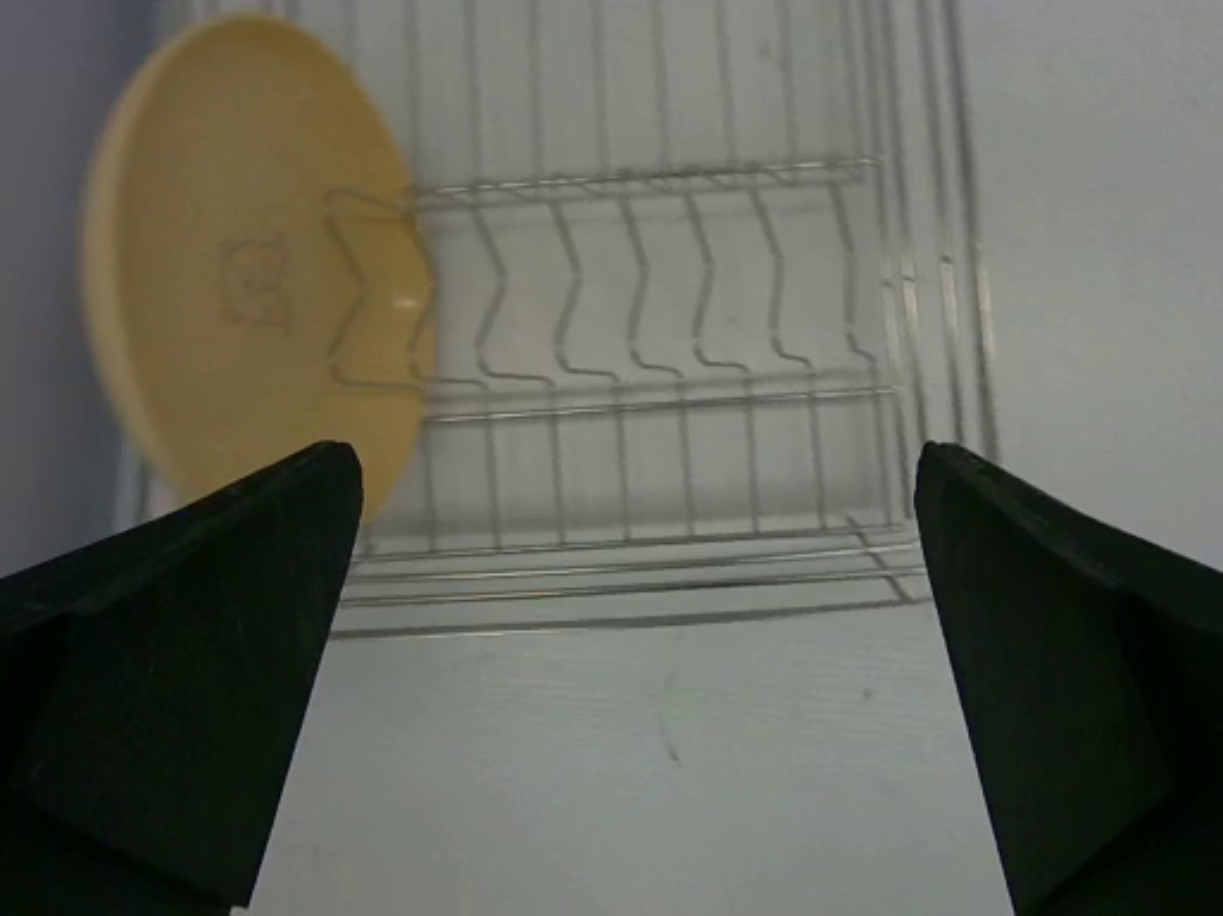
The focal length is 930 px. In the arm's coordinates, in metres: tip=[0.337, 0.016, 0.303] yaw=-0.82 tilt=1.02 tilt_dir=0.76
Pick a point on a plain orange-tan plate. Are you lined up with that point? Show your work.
Plain orange-tan plate: pixel (222, 291)
Where the gripper would land if it went straight down: (673, 473)
Offset right in the picture ≈ -0.157 m
Offset up in the picture ≈ 0.065 m
Picture right, in the arm's axes = (cos(yaw), sin(yaw)) = (cos(-0.82), sin(-0.82)) = (0.682, -0.731)
Picture up, in the arm's axes = (-sin(yaw), cos(yaw)) = (0.731, 0.682)
Move = offset right × picture right + offset up × picture up = -0.157 × (0.682, -0.731) + 0.065 × (0.731, 0.682) = (-0.060, 0.159) m
Goal = tip + move = (0.337, 0.016) + (-0.060, 0.159) = (0.277, 0.175) m
Distance to move = √((-0.060)² + 0.159²) = 0.170 m
Lined up (within 0.02 m)? 0.170 ≥ 0.02, so no
